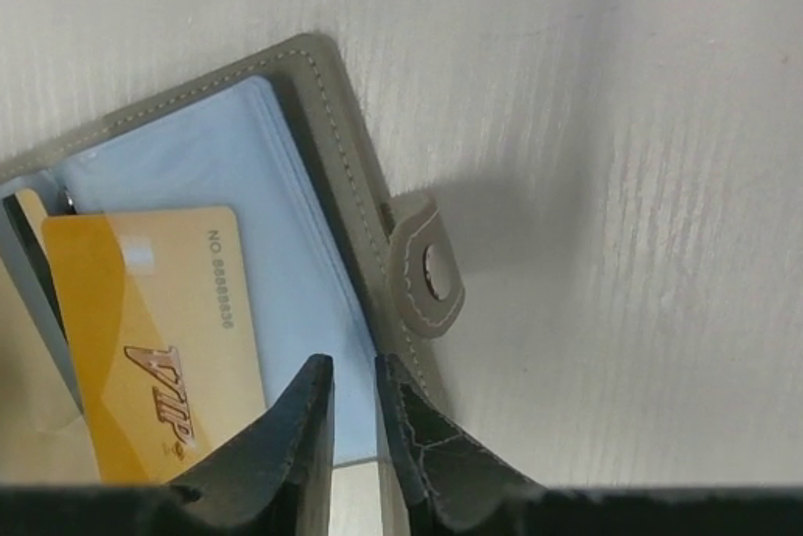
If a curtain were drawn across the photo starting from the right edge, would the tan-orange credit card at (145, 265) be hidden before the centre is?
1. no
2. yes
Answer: 1. no
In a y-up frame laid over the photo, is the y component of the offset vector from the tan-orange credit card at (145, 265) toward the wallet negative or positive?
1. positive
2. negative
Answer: 1. positive
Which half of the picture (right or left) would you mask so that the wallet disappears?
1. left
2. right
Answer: 1. left
